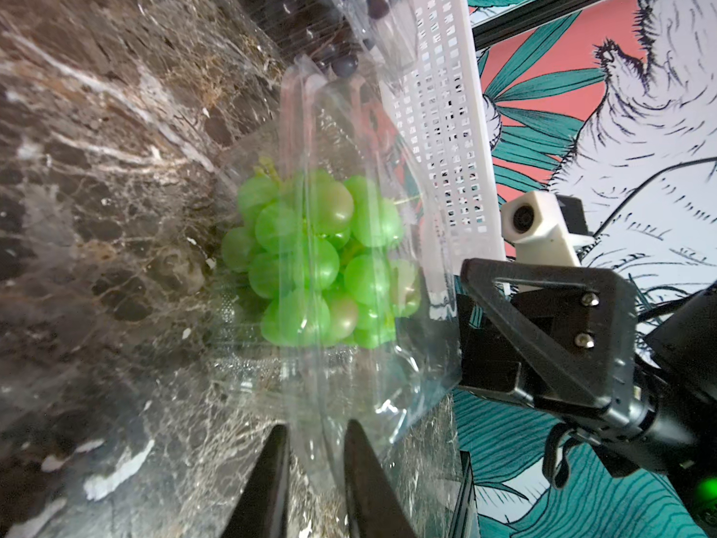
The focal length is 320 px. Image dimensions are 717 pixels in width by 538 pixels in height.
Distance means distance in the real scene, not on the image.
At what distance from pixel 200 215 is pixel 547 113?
0.667 m

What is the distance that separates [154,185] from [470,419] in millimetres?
670

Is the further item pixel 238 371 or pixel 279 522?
pixel 238 371

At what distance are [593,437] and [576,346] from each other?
0.310ft

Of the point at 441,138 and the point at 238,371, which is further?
the point at 441,138

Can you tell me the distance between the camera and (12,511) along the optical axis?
2.69 inches

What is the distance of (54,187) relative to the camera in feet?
0.264

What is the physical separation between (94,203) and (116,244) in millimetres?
13

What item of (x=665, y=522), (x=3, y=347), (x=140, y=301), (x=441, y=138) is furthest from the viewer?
(x=665, y=522)

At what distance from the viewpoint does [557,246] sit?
0.238 metres

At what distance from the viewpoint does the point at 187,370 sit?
0.116m

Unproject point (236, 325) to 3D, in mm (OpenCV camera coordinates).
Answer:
(-51, 21, 128)

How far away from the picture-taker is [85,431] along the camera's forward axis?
0.274 ft

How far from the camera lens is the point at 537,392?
0.660ft

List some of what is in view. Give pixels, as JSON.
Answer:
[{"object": "clamshell container", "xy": [365, 375]}]

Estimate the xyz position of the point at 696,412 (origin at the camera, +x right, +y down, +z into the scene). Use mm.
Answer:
(194, 78, 225)

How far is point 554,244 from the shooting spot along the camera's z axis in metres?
0.240

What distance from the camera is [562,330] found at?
17.7 centimetres
